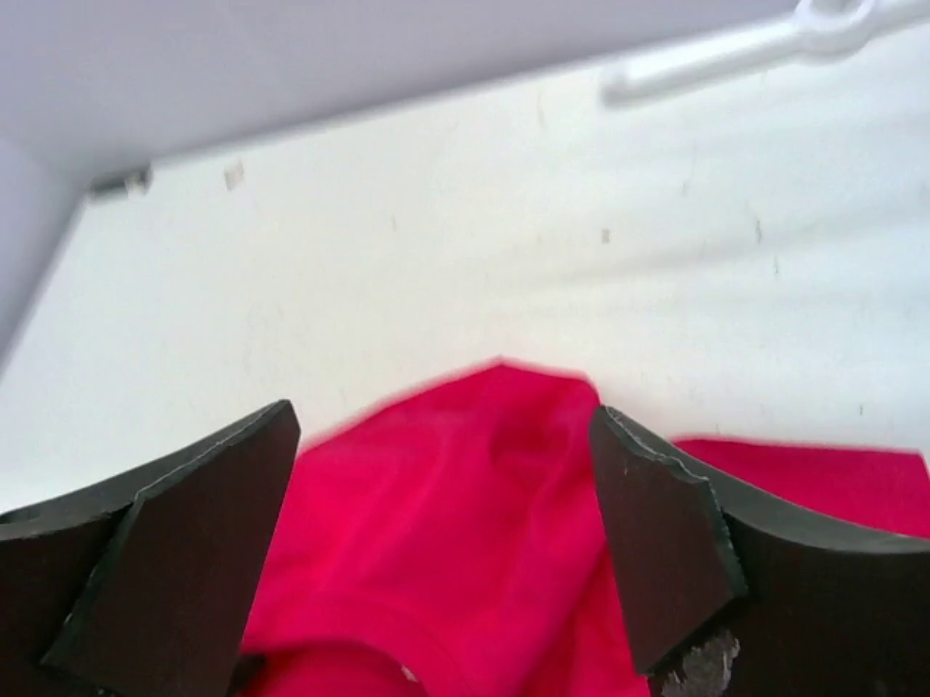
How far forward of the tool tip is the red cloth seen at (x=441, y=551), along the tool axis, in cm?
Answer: 4.5 cm.
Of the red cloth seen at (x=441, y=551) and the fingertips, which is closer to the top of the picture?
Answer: The fingertips.
